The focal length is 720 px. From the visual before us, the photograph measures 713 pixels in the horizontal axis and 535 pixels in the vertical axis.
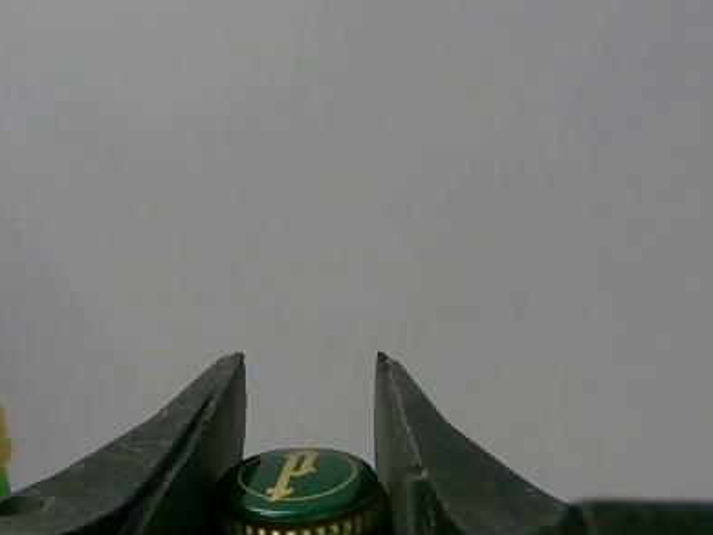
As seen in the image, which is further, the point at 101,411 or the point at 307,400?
the point at 101,411

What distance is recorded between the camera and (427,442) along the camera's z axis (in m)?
0.096

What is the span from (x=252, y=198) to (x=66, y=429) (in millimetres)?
240

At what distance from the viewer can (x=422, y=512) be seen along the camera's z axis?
0.075 m

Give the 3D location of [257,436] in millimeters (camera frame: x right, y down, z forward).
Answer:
(-65, 111, 464)

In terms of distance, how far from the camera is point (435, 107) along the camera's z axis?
0.393m

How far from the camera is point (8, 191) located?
0.514 metres

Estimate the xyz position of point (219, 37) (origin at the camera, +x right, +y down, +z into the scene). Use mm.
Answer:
(-83, -139, 435)

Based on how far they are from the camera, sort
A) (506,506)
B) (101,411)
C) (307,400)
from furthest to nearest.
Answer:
(101,411) > (307,400) > (506,506)

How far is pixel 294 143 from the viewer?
426 mm

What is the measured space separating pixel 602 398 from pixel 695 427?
0.046 meters

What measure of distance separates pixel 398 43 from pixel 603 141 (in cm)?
12.1

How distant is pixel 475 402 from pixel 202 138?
9.07 inches

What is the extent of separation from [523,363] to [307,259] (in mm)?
139

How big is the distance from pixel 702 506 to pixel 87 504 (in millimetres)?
61

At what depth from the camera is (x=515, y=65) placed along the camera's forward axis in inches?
14.74

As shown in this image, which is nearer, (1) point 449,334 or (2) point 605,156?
(2) point 605,156

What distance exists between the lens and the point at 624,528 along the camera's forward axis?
33 mm

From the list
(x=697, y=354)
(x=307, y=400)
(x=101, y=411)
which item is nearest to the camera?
(x=697, y=354)

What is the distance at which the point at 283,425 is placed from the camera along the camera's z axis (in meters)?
0.456

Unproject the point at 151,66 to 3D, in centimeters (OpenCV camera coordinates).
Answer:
(-13.1, -12.7, 45.5)

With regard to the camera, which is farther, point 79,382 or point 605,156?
point 79,382

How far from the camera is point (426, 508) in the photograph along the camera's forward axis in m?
0.075
